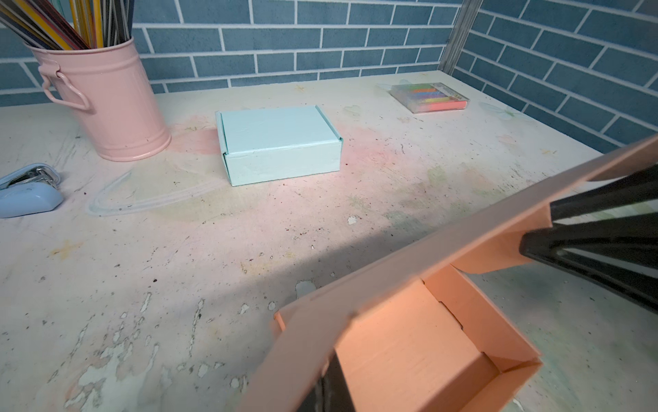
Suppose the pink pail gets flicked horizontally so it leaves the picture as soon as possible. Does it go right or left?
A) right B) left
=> B
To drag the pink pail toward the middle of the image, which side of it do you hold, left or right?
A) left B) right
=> B
